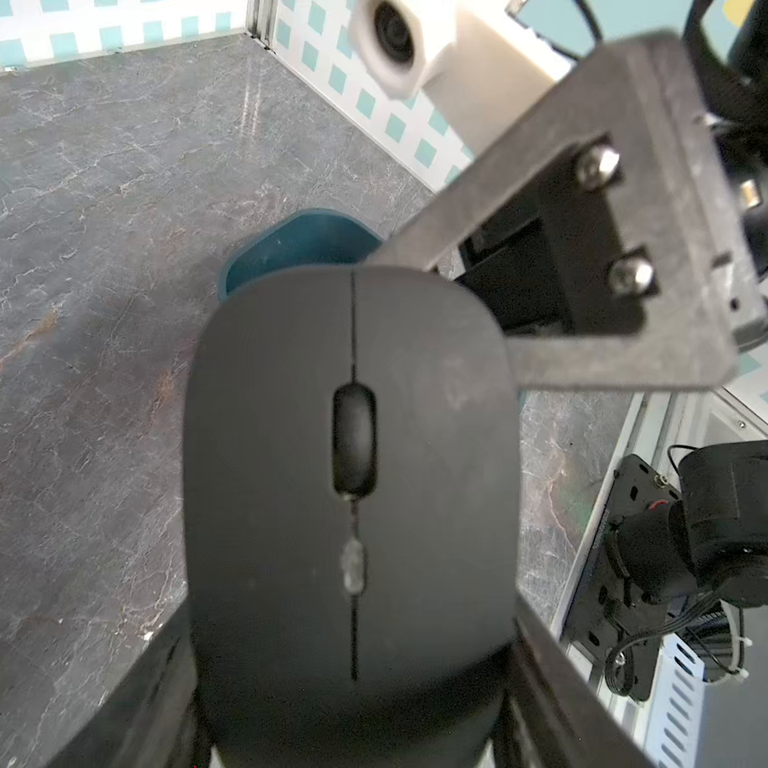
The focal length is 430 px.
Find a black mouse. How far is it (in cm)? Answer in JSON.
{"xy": [350, 443], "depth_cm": 6.9}
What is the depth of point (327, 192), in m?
0.51
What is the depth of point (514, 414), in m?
0.07
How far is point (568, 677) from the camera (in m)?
0.07
